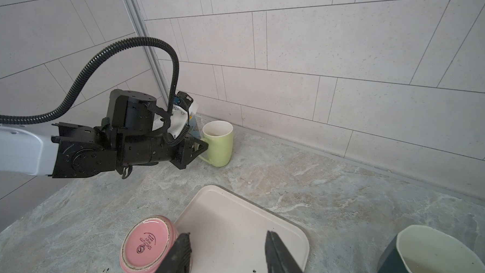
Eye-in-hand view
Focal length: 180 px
Operator: Which is nearer to the fingertips of the gripper, the dark bowl at pixel x=433, y=259 or the pink mug at pixel x=147, y=245?
Robot: the pink mug
Operator: Along the direction of approach, how far does the green mug at pixel x=218, y=144 lie ahead of the tips?
Robot: about 35.5 centimetres
Operator: For the next grasp on the green mug at pixel x=218, y=144, shift left or shift right?
Robot: left
